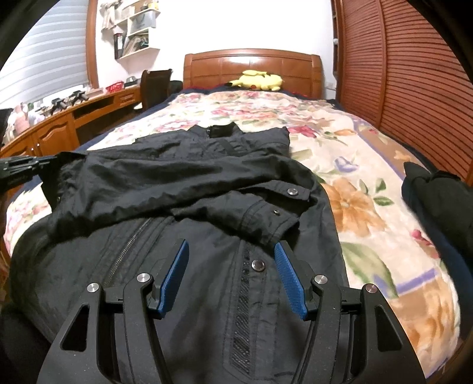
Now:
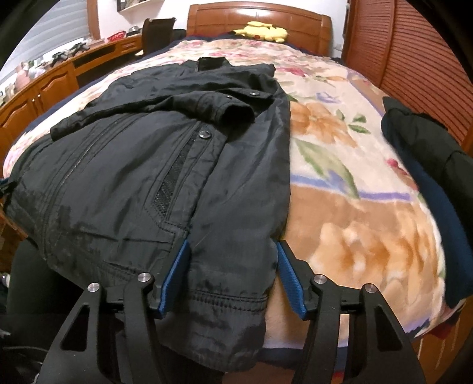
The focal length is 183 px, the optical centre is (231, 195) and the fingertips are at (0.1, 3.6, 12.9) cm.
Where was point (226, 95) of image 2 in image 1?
[273, 210]
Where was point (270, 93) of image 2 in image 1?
[308, 189]
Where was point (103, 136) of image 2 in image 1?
[127, 256]
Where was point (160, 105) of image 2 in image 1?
[189, 211]
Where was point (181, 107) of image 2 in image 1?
[218, 221]
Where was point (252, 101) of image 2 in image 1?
[292, 202]
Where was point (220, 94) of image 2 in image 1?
[265, 208]
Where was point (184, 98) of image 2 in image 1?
[221, 212]
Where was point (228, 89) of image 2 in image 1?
[262, 187]
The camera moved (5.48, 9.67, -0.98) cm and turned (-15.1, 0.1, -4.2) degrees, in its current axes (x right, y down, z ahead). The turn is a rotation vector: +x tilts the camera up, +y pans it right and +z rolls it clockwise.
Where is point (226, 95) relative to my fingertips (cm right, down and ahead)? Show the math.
Same point in image 1: (273, 210)
Lens distortion: too large to triangulate
Depth by eye ≈ 21.4 cm
Right of the camera ≈ -0.6 cm
Down from the camera ≈ -13.1 cm
From the fingertips = (right, down, depth) - fingertips = (-0.6, -13.1, 21.4) - (0.1, 3.6, 12.9) = (-0.7, -16.7, 8.5) cm
If I closed now, would that point be between the fingertips? no
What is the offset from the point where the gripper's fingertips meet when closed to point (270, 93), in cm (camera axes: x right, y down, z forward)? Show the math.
Same point in image 1: (308, 189)
Lens distortion: too large to triangulate
Depth by eye ≈ 25.5 cm
Right of the camera ≈ 6.2 cm
Down from the camera ≈ -16.4 cm
From the fingertips = (right, down, depth) - fingertips = (6.2, -16.4, 25.5) - (0.1, 3.6, 12.9) = (6.1, -20.0, 12.6) cm
If I closed now, would that point be between the fingertips? no
